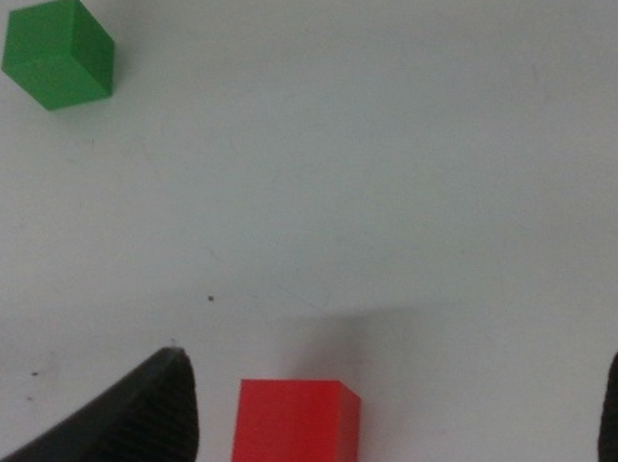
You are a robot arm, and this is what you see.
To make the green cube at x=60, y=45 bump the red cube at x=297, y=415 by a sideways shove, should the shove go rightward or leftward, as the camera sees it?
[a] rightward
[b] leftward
a

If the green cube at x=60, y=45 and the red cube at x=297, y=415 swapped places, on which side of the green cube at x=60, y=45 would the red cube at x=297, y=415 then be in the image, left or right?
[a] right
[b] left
b

